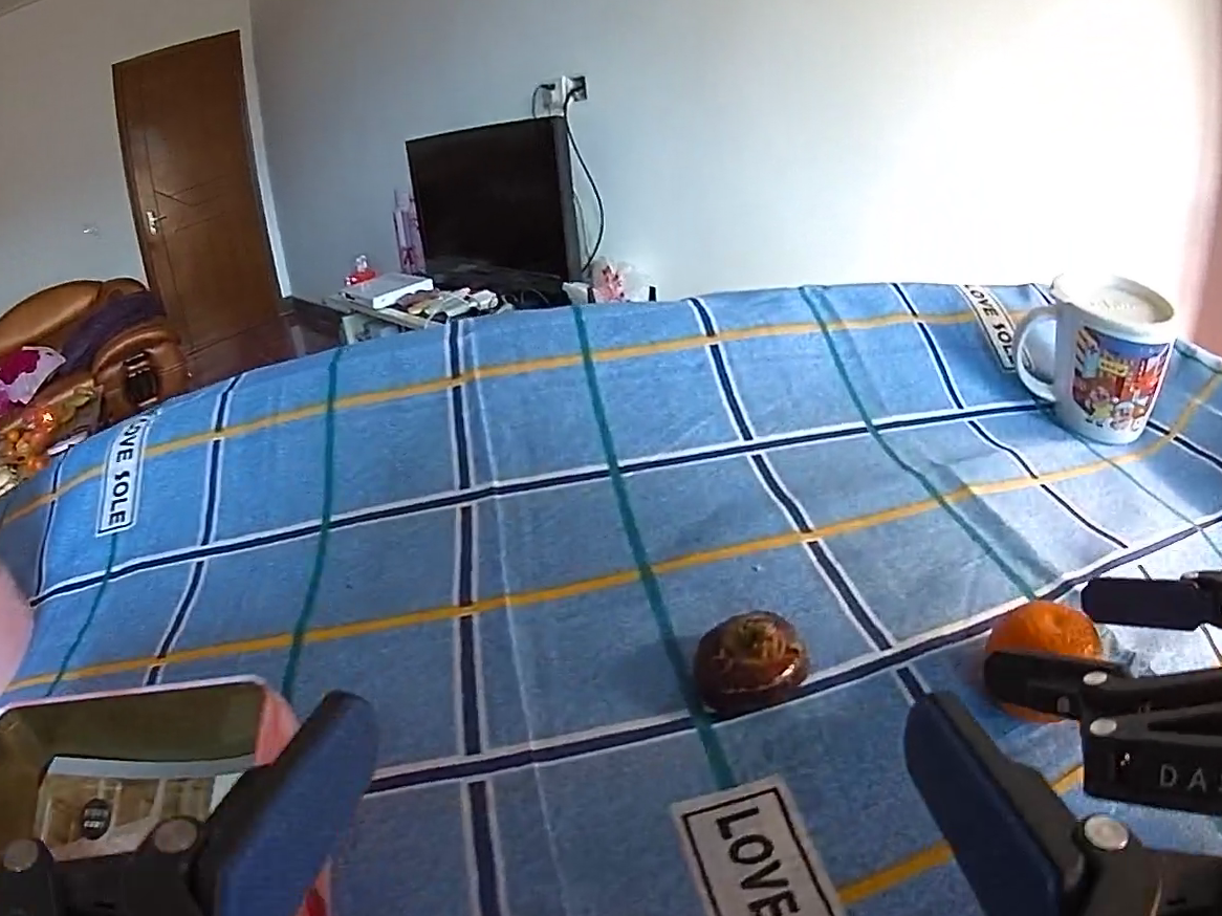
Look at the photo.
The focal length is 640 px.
Input: If someone blew on the printed white mug from the side facing away from the middle of the photo, which way would it drift in the image, left or right? Answer in JSON.
Output: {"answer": "left"}
Input: Copying the photo's arrangement of the dark brown round fruit seen at (753,663) and the printed white mug onto a shelf, which side would the printed white mug occupy, right or left? Answer in JSON.
Output: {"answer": "right"}
Input: If the robot was trying to centre the pink tin seen at (134,742), did its aim overshoot to the left? Answer in JSON.
Output: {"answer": "no"}
Input: A speaker who always confuses left and right asks for 'the left one' of the dark brown round fruit seen at (753,663) and the orange seen at (1051,627) in this picture. Which do they actually want, the orange seen at (1051,627) or the dark brown round fruit seen at (753,663)? Answer in JSON.
Output: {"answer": "the orange"}
